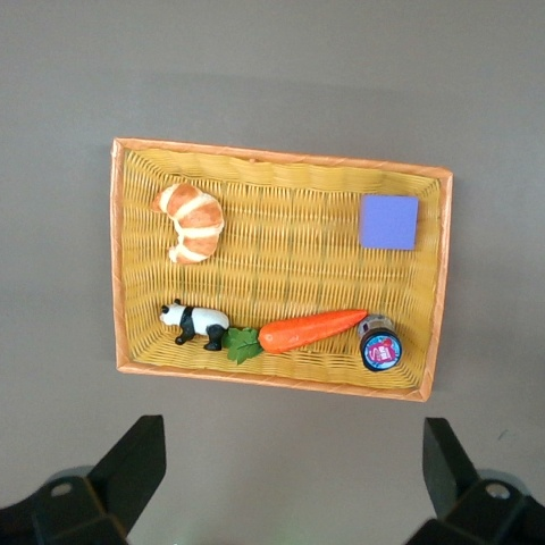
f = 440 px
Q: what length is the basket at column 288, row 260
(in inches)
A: That's around 15.7 inches.
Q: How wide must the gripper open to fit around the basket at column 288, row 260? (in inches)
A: roughly 11.0 inches
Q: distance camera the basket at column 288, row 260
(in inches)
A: That's 22.9 inches.
